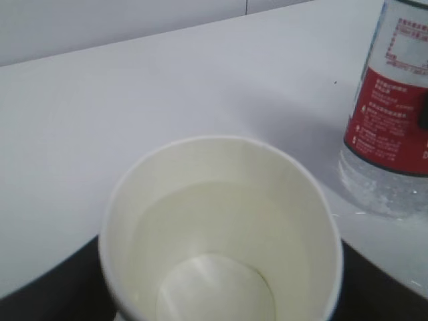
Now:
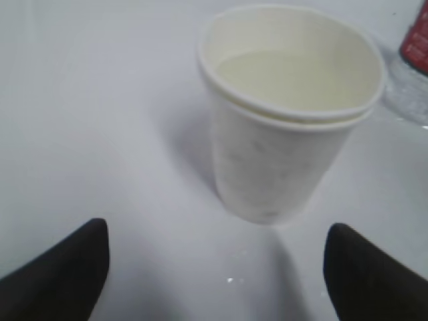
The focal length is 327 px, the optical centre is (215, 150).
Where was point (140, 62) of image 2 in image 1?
[64, 166]
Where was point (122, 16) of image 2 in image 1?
[40, 109]
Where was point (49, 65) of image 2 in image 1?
out of view
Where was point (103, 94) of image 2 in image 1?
[16, 221]
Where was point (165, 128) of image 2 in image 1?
hidden
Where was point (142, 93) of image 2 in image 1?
[66, 210]
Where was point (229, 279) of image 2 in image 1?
out of view
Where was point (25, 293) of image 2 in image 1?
on the gripper
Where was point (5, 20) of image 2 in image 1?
out of view
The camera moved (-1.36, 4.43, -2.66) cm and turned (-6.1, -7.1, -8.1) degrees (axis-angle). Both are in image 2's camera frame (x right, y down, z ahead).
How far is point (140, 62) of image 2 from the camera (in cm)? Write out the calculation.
In image 1: (64, 166)
Lens distortion: small
Without the rotation = (64, 166) rotated by (6.1, 7.1, 8.1) degrees = (112, 114)
Shift in y = 114 − 62 = 52 px
Pixels from centre = 114 − 150 = -36 px
Depth = (focal length × move down − pixels from centre × move ahead) / shift = (327 × 4.43 − (-36) × (-2.66)) / 52 = (1448.61 − 95.76) / 52 = 1352.85 / 52 = 26.0 cm
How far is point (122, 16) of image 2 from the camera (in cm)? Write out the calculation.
In image 1: (40, 109)
Lens distortion: small
Without the rotation = (40, 109) rotated by (6.1, 7.1, 8.1) degrees = (95, 55)
Shift in y = 55 − 16 = 39 px
Pixels from centre = 55 − 150 = -95 px
Depth = (focal length × move down − pixels from centre × move ahead) / shift = (327 × 4.43 − (-95) × (-2.66)) / 39 = (1448.61 − 252.7) / 39 = 1195.91 / 39 = 30.7 cm
